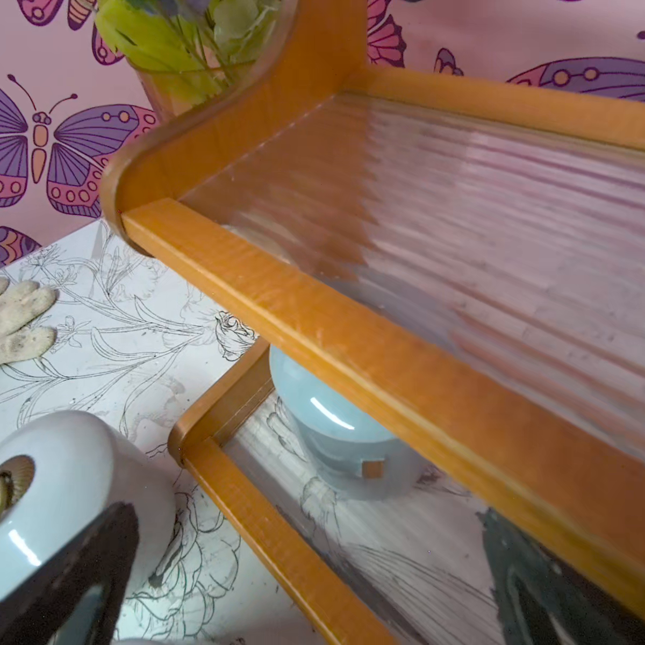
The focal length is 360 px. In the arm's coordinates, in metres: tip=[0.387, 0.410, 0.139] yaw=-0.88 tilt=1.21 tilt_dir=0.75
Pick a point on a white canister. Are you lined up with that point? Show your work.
White canister: at (50, 502)
Going straight down, the gripper lands at: (339, 589)
Error right in the image ~ -0.115 m
Error up in the image ~ 0.020 m
Image right, in the arm's axes = (cos(yaw), sin(yaw)) = (cos(-0.88), sin(-0.88)) = (0.637, -0.771)
Image up, in the arm's axes = (-sin(yaw), cos(yaw)) = (0.771, 0.637)
Move = error right * image right + error up * image up = -0.115 * (0.637, -0.771) + 0.020 * (0.771, 0.637) = (-0.058, 0.101) m
New position = tip + move = (0.387, 0.410) + (-0.058, 0.101) = (0.329, 0.511) m
Length of the move = sqrt((-0.058)**2 + 0.101**2) = 0.116 m
Lined up (within 0.02 m)? 0.116 >= 0.02, so no
